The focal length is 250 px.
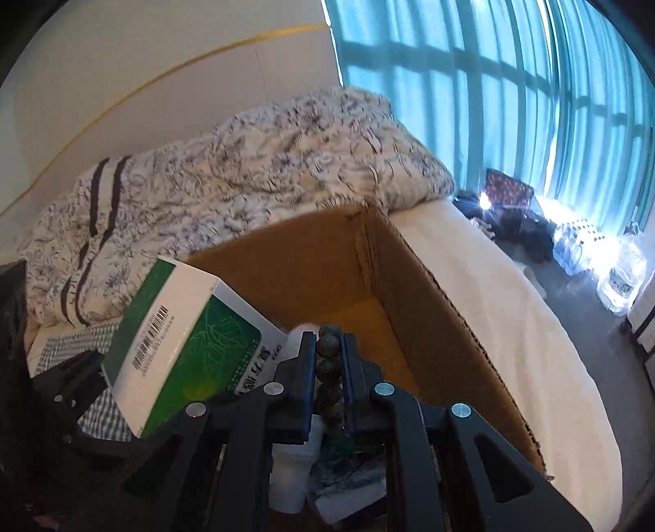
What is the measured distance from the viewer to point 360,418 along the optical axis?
65 millimetres

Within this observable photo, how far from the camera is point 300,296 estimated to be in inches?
11.80

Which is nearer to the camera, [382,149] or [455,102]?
[382,149]

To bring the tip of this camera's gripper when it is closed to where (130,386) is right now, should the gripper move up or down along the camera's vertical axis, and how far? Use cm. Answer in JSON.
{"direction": "down", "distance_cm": 1.9}

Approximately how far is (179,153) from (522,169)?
6.480 ft

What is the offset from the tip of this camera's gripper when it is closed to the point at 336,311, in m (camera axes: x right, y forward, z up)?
(0.011, 0.197, -0.010)

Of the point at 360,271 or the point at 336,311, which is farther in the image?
the point at 336,311

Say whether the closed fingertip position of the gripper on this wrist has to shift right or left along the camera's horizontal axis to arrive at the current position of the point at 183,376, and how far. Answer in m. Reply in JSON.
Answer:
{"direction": "left", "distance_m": 0.065}

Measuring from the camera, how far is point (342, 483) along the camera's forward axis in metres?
0.14

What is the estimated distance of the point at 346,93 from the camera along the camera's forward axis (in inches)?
22.03

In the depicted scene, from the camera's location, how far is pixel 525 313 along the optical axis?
258mm

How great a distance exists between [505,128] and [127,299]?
195.9 centimetres

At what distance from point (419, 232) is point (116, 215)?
88.6 cm

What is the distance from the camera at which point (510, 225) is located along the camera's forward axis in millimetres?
1164

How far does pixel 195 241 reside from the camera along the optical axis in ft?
1.38

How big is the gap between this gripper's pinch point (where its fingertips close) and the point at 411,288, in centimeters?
9.0

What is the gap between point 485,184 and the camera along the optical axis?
1.36m

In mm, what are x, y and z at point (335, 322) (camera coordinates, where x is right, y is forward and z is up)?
(11, 315, -59)

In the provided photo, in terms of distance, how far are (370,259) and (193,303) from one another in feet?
0.67

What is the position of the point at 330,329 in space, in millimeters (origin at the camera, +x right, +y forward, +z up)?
(2, 126, -28)

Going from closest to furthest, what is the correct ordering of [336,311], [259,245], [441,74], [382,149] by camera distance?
[259,245] → [336,311] → [382,149] → [441,74]

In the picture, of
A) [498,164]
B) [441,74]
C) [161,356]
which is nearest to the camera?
[161,356]

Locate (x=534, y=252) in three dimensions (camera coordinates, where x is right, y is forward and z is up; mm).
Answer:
(1171, 1071, 127)

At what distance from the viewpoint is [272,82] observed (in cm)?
81.2

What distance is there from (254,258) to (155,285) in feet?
0.45

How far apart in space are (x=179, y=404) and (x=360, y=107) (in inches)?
26.45

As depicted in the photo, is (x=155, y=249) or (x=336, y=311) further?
(x=155, y=249)
